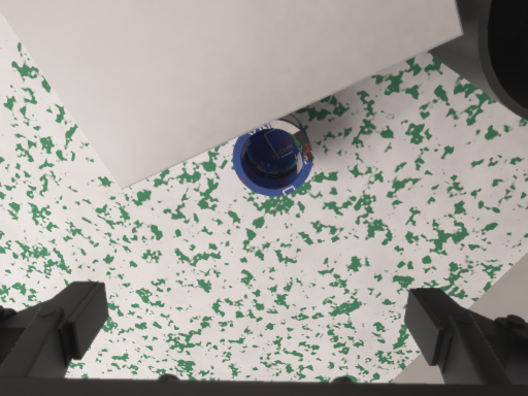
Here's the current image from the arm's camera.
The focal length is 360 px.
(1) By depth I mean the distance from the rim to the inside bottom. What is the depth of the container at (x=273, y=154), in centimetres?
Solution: 3.5cm
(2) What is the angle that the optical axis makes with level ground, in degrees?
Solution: 64°
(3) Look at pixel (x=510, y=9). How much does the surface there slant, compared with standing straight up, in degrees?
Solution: 90°
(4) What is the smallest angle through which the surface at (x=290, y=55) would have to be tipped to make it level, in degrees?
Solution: 0°
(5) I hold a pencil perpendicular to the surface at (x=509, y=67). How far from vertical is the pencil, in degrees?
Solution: 82°
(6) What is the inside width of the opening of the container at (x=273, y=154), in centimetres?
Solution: 3.6cm
